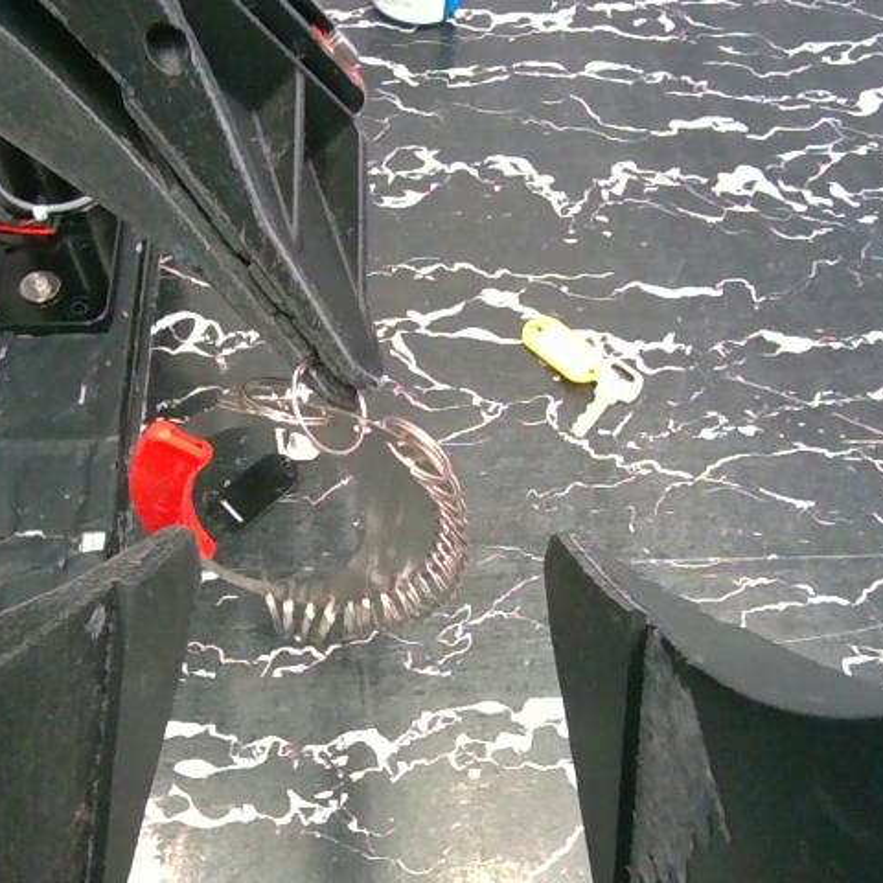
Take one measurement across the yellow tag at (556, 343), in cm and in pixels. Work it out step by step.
Real size ≈ 4.7 cm
Opposite edges: (529, 322), (597, 375)
Size in the image = √((597 - 529)² + (375 - 322)²) = 86 px
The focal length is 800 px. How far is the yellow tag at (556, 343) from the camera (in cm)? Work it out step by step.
Depth = focal length × real size / size in the image = 800 × 4.7 / 86 = 43.7 cm
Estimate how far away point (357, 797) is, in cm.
31.1
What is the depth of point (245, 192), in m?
0.163
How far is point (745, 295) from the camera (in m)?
0.454
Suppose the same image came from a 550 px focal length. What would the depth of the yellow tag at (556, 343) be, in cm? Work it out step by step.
Depth = focal length × real size / size in the image = 550 × 4.7 / 86 = 30.1 cm
